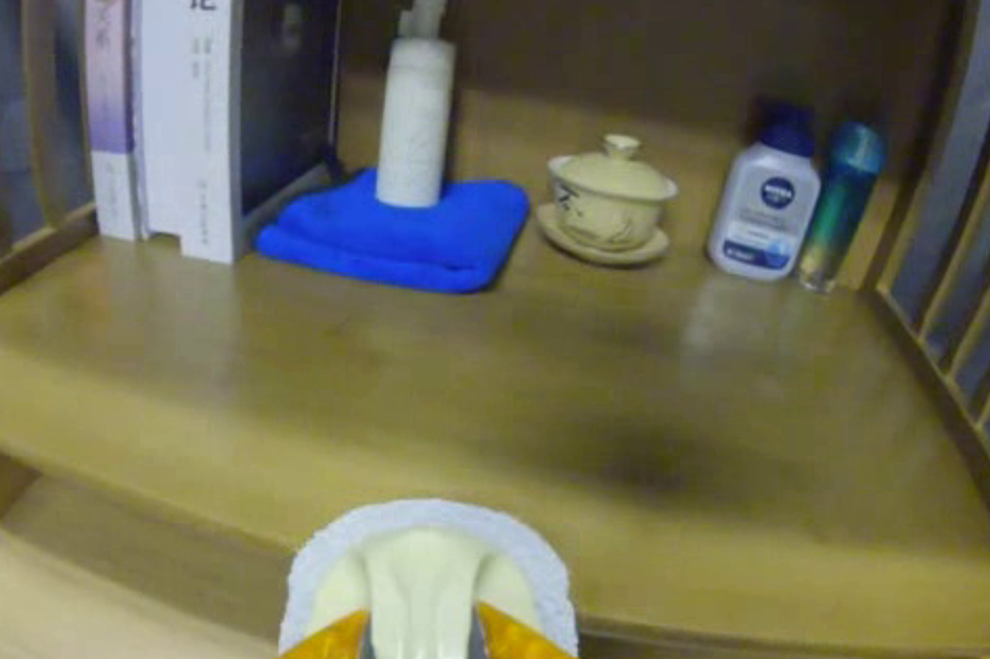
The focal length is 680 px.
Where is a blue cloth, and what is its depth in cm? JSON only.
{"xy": [436, 247], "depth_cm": 36.9}
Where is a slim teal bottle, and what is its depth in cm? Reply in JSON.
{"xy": [855, 164], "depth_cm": 37.0}
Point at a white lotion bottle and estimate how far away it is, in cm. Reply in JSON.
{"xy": [417, 74], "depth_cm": 39.6}
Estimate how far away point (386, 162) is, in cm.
43.2
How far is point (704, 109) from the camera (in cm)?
40.6
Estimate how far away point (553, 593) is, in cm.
16.3
